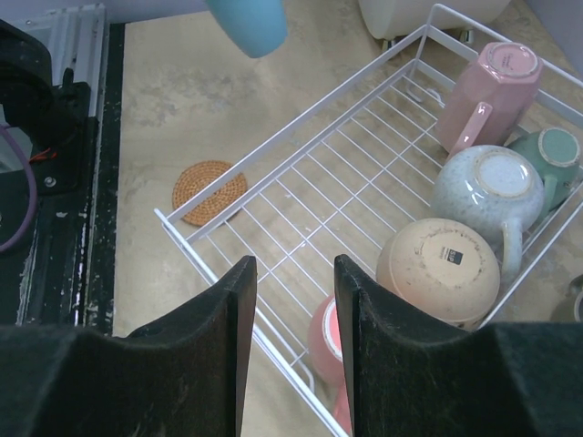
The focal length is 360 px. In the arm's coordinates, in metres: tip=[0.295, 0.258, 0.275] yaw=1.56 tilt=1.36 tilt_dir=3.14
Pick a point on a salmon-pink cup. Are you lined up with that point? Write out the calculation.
Salmon-pink cup: at (324, 346)
Going straight down, the gripper lands at: (306, 346)
Offset right in the picture ≈ 0.015 m
Offset up in the picture ≈ -0.018 m
Picture right, in the arm's axes = (cos(yaw), sin(yaw)) = (cos(1.56), sin(1.56)) = (0.011, 1.000)
Picture up, in the arm's axes = (-sin(yaw), cos(yaw)) = (-1.000, 0.011)
Move = offset right × picture right + offset up × picture up = 0.015 × (0.011, 1.000) + (-0.018) × (-1.000, 0.011) = (0.018, 0.015) m
New position = tip + move = (0.295, 0.258) + (0.018, 0.015) = (0.313, 0.273) m
Distance to move = √(0.018² + 0.015²) = 0.023 m
Lined up (within 0.02 m)? 0.023 ≥ 0.02, so no
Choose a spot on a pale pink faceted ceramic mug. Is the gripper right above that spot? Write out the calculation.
Pale pink faceted ceramic mug: at (495, 90)
Going straight down, the gripper lands at: (306, 346)
Offset right in the picture ≈ 0.190 m
Offset up in the picture ≈ 0.217 m
Picture right, in the arm's axes = (cos(yaw), sin(yaw)) = (cos(1.56), sin(1.56)) = (0.011, 1.000)
Picture up, in the arm's axes = (-sin(yaw), cos(yaw)) = (-1.000, 0.011)
Move = offset right × picture right + offset up × picture up = 0.190 × (0.011, 1.000) + 0.217 × (-1.000, 0.011) = (-0.215, 0.192) m
New position = tip + move = (0.295, 0.258) + (-0.215, 0.192) = (0.080, 0.450) m
Distance to move = √((-0.215)² + 0.192²) = 0.288 m
Lined up (within 0.02 m)? 0.288 ≥ 0.02, so no
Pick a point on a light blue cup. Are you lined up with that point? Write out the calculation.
Light blue cup: at (253, 23)
Going straight down, the gripper lands at: (306, 346)
Offset right in the picture ≈ -0.053 m
Offset up in the picture ≈ 0.328 m
Picture right, in the arm's axes = (cos(yaw), sin(yaw)) = (cos(1.56), sin(1.56)) = (0.011, 1.000)
Picture up, in the arm's axes = (-sin(yaw), cos(yaw)) = (-1.000, 0.011)
Move = offset right × picture right + offset up × picture up = -0.053 × (0.011, 1.000) + 0.328 × (-1.000, 0.011) = (-0.329, -0.049) m
New position = tip + move = (0.295, 0.258) + (-0.329, -0.049) = (-0.034, 0.209) m
Distance to move = √((-0.329)² + (-0.049)²) = 0.333 m
Lined up (within 0.02 m)? 0.333 ≥ 0.02, so no
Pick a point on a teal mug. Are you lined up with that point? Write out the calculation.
Teal mug: at (551, 149)
Going straight down, the gripper lands at: (306, 346)
Offset right in the picture ≈ 0.253 m
Offset up in the picture ≈ 0.175 m
Picture right, in the arm's axes = (cos(yaw), sin(yaw)) = (cos(1.56), sin(1.56)) = (0.011, 1.000)
Picture up, in the arm's axes = (-sin(yaw), cos(yaw)) = (-1.000, 0.011)
Move = offset right × picture right + offset up × picture up = 0.253 × (0.011, 1.000) + 0.175 × (-1.000, 0.011) = (-0.172, 0.255) m
New position = tip + move = (0.295, 0.258) + (-0.172, 0.255) = (0.123, 0.513) m
Distance to move = √((-0.172)² + 0.255²) = 0.308 m
Lined up (within 0.02 m)? 0.308 ≥ 0.02, so no
